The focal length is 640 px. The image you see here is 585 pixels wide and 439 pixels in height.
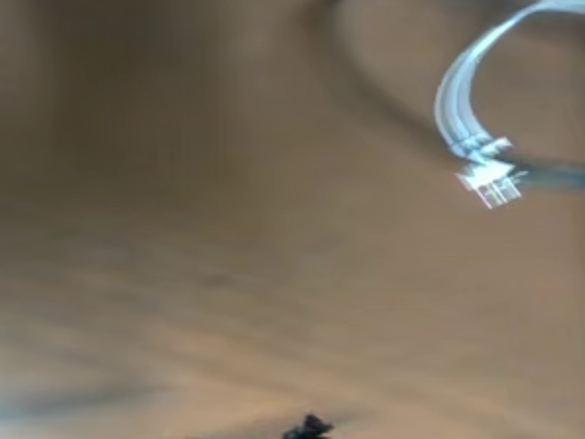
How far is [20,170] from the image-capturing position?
194mm

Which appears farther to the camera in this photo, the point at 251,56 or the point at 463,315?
the point at 463,315

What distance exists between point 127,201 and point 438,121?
0.151m

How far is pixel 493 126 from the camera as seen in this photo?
31.5 cm

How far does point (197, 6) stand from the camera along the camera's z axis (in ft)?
0.763

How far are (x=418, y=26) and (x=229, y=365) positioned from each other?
0.562 ft

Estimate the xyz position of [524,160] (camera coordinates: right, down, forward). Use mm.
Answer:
(115, -29, 326)

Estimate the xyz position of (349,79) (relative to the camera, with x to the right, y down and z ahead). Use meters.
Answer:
(0.023, -0.057, 0.268)

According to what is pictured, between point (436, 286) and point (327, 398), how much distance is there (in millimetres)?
74

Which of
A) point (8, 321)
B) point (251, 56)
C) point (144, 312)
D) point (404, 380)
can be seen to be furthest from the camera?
point (404, 380)

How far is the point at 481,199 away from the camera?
0.307m

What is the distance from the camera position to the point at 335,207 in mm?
260

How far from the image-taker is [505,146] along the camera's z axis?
318mm

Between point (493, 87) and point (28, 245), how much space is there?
22.8 cm

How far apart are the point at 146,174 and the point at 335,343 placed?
10.1 cm

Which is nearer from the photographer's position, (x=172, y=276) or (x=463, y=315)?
(x=172, y=276)

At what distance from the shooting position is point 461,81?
1.000 ft

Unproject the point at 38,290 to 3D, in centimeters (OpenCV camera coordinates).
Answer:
(-7.9, 2.2, 19.4)

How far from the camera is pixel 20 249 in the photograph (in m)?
0.192

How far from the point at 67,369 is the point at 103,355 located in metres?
0.012

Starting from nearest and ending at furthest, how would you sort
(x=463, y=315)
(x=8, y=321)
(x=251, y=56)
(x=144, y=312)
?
1. (x=8, y=321)
2. (x=144, y=312)
3. (x=251, y=56)
4. (x=463, y=315)

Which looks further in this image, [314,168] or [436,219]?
[436,219]

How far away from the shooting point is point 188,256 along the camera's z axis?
0.222 m
